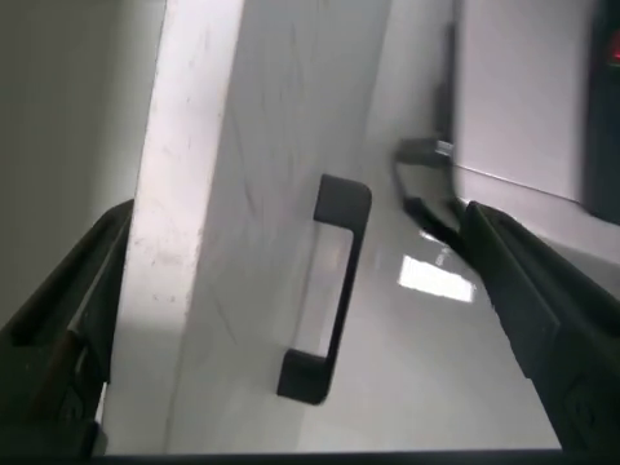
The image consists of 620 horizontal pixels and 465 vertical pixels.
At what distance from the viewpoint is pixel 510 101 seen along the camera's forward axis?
1.284ft

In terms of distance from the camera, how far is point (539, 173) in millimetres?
385

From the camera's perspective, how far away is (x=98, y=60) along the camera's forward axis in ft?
0.933

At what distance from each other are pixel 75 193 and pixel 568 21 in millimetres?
438

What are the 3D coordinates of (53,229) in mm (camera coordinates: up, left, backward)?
(3, 186, -291)

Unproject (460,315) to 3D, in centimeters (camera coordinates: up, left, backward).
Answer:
(-12.1, -21.6, -63.0)

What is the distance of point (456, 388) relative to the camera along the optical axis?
0.622 metres

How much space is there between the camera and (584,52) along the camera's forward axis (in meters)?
0.382

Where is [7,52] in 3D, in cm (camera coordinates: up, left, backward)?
(12.7, 21.3, -27.9)

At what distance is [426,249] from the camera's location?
65.5 centimetres

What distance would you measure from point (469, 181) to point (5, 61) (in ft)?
1.253

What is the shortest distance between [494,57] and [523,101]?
48 millimetres

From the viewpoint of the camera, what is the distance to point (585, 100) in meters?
0.381

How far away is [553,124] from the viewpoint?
0.385m

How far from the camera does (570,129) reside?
38.3 centimetres
